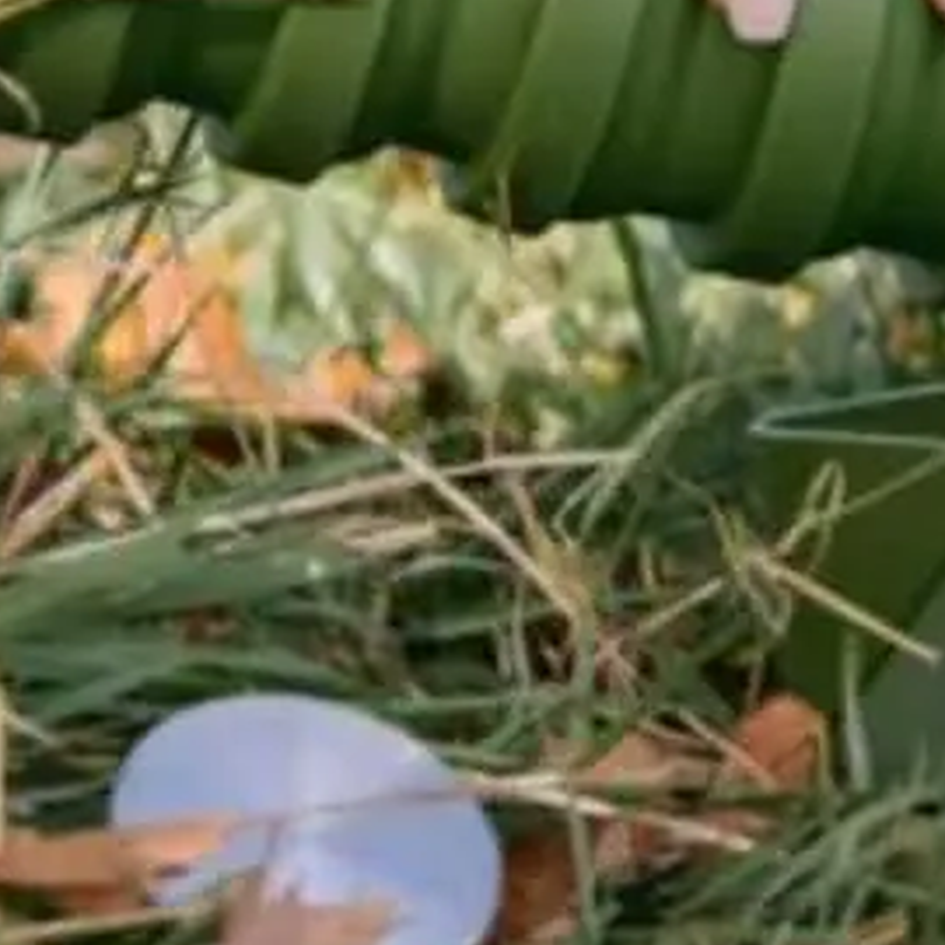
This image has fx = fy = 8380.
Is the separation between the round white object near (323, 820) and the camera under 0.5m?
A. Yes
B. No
B.
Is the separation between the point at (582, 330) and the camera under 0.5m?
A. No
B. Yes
A.
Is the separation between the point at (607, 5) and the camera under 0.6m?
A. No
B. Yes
A.
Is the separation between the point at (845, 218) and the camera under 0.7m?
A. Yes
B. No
B.
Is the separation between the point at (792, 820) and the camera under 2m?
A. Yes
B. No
A.
